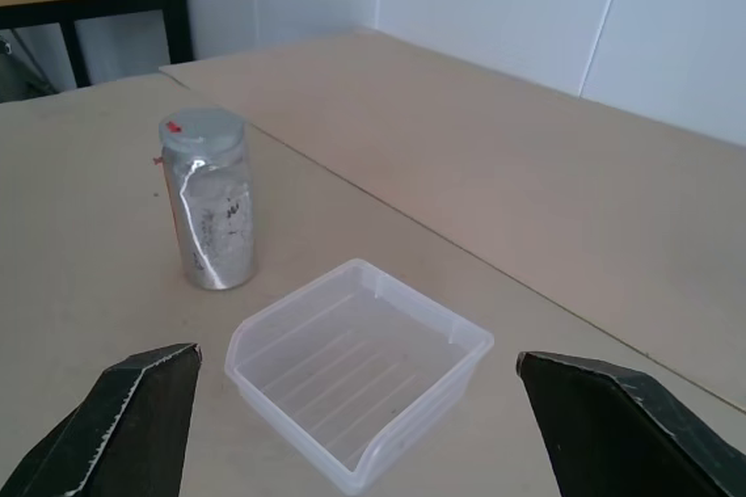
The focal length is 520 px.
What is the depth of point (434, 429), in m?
0.286
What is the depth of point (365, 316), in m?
0.337
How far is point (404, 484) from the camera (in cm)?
25.8
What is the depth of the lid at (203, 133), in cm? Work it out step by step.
Real span: about 5.0 cm
Edges: (159, 133), (243, 133)
Span in the image = 243 - 159 = 84 px
Depth = focal length * real span / span in the image = 520 * 5.0 / 84 = 31.0 cm
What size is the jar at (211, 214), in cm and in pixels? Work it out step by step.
Real span: about 11.9 cm
Edges: (198, 109), (221, 288)
Span in the image = sqrt((221 - 198)^2 + (288 - 109)^2) = 180 px
